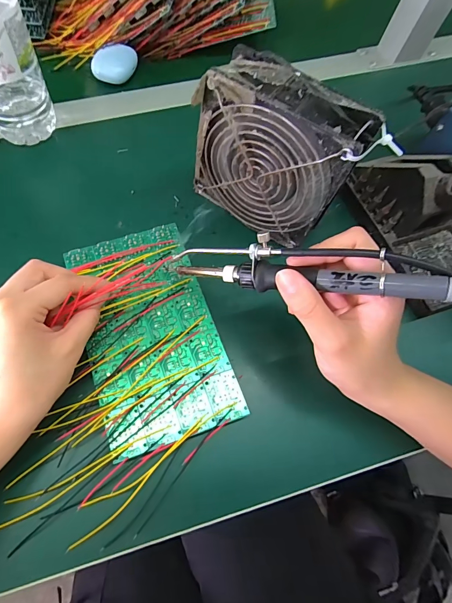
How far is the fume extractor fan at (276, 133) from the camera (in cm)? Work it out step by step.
Edges: (192, 96), (346, 179)
Physical size ~ 14.2 cm
Size in the image = sqrt((346 - 192)**2 + (179 - 96)**2) = 175 px
Focal length ~ 340 px
Distance = focal length * physical size / size in the image = 340 * 14.2 / 175 = 27.6 cm
